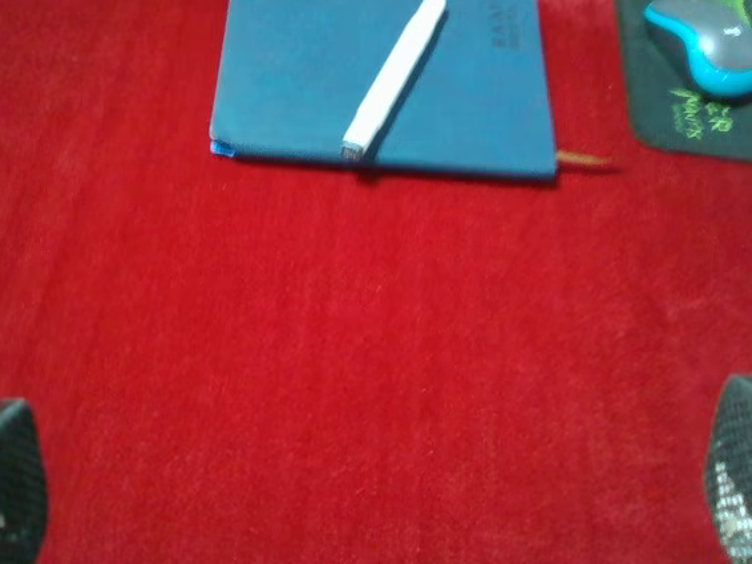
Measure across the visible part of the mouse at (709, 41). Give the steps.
True size ≈ 4.8 cm
Opposite edges: (686, 60), (741, 17)
Size in the image = √((741 - 686)² + (60 - 17)²) = 70 px
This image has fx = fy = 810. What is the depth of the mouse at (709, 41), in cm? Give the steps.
Depth = focal length · true size / size in the image = 810 · 4.8 / 70 = 55.5 cm
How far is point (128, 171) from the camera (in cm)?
48.3
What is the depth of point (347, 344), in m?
0.431
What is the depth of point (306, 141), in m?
0.487
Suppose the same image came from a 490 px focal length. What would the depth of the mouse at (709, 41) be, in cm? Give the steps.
Depth = focal length · true size / size in the image = 490 · 4.8 / 70 = 33.6 cm
